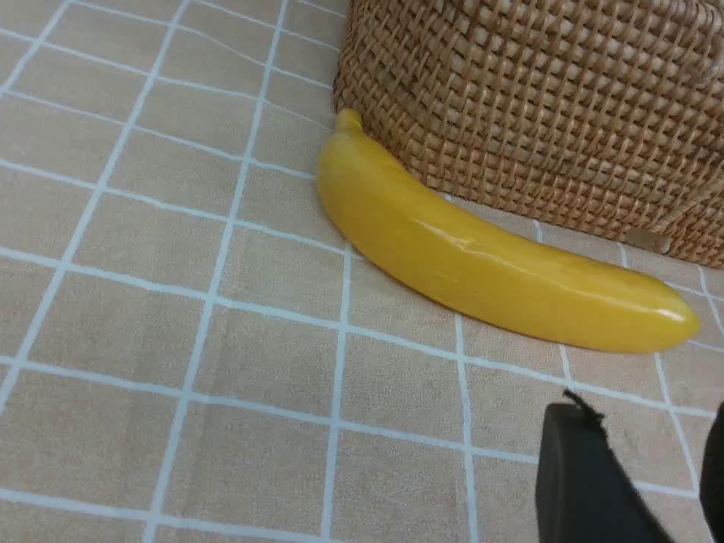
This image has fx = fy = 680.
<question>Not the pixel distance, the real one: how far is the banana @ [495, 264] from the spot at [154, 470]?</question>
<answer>0.137 m.</answer>
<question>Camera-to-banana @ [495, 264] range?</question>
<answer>0.255 m.</answer>
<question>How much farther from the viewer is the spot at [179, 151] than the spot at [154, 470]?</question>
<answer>0.100 m.</answer>
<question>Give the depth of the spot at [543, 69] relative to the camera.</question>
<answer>0.263 m.</answer>
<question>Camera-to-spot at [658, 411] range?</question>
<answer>0.282 m.</answer>
